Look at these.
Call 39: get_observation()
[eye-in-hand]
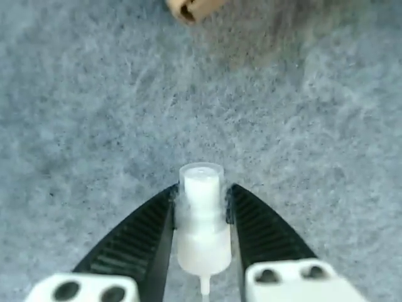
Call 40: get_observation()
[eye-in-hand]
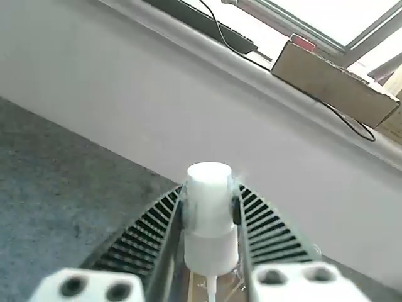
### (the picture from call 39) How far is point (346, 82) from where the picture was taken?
approximately 12.4 centimeters

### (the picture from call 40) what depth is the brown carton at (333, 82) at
approximately 45.1 centimeters

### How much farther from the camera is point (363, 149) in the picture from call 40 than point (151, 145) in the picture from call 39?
36.6 centimeters

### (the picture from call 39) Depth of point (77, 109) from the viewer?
approximately 13.3 centimeters

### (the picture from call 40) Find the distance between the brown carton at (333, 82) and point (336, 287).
approximately 44.3 centimeters

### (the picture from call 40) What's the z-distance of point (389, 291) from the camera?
approximately 61.7 centimeters

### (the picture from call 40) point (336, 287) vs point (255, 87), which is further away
point (255, 87)

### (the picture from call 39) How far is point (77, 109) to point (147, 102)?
approximately 3.4 centimeters

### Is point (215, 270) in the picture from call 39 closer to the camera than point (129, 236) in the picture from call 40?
no

